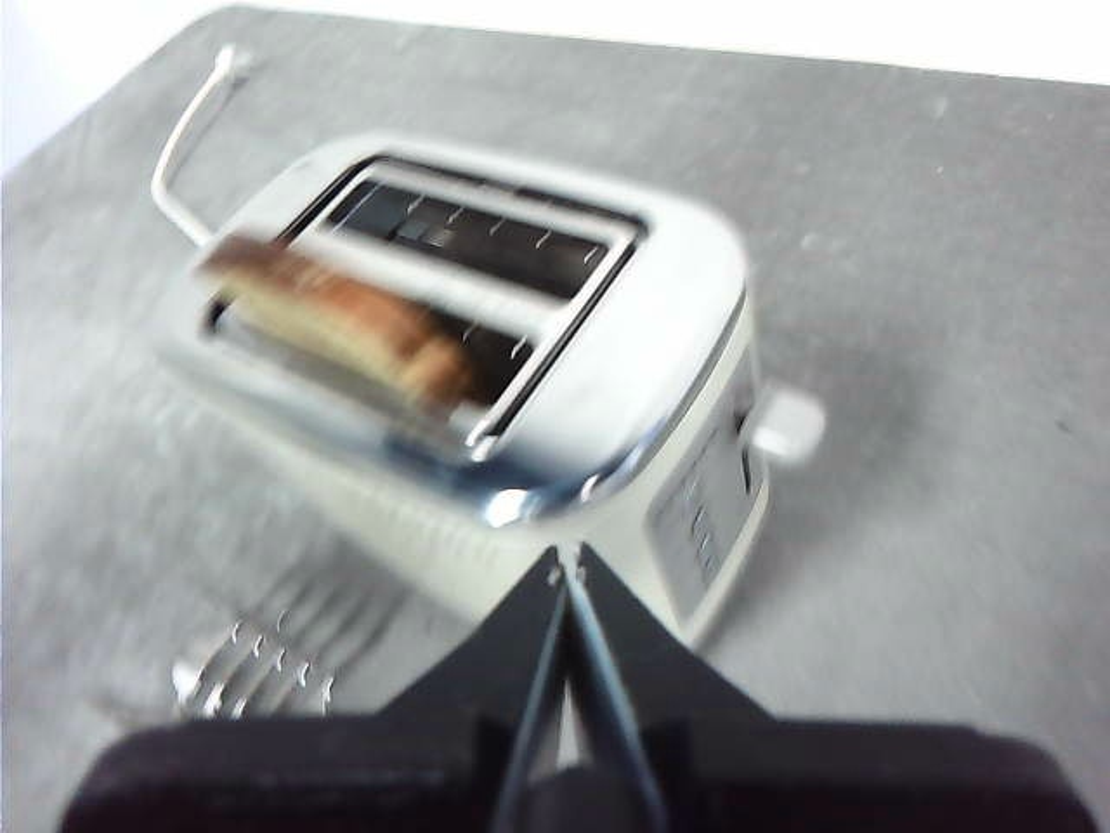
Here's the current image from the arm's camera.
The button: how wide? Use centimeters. Roughly 2.5cm
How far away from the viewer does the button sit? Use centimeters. Roughly 29.0cm
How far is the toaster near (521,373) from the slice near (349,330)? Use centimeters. Roughly 6.1cm
